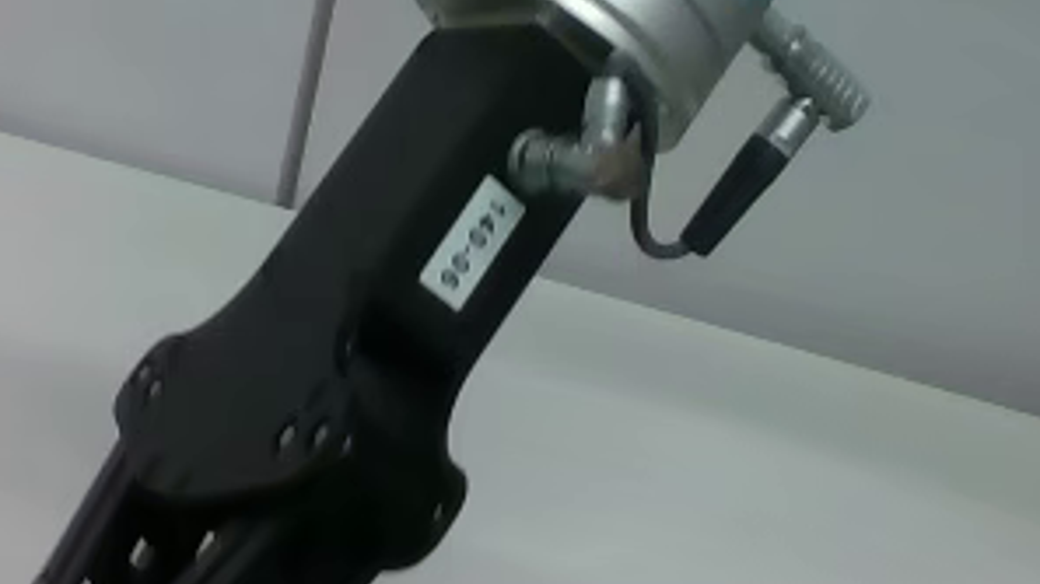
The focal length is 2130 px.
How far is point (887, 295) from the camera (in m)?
0.781
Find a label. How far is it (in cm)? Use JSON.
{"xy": [456, 271], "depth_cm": 34.9}
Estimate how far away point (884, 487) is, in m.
0.670
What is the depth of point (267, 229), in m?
0.782
